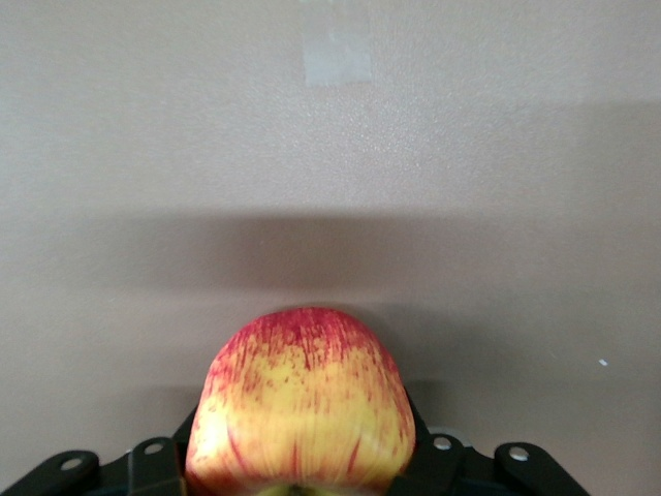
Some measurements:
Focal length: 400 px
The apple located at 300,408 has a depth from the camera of 3.7 inches.
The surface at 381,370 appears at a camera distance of 4.4 inches.
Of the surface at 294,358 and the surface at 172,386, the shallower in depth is the surface at 294,358.
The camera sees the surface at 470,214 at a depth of 5.9 inches.
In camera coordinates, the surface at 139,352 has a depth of 6.2 inches.
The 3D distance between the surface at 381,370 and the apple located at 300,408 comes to 1.1 inches.
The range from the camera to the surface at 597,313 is 6.2 inches.
